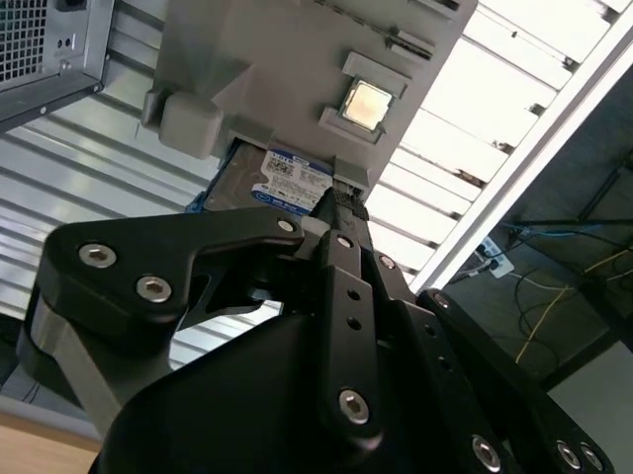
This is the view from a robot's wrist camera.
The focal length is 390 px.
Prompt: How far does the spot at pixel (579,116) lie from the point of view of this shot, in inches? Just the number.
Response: 13.3

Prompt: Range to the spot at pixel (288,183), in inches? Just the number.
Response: 11.6

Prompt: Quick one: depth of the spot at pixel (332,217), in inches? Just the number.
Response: 5.9

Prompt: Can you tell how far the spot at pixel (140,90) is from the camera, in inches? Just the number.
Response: 13.6

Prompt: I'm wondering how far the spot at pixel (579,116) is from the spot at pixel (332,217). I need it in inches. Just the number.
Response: 12.1

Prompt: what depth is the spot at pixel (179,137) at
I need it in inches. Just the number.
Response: 8.5

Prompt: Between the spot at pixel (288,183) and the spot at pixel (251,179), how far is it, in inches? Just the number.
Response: 1.2

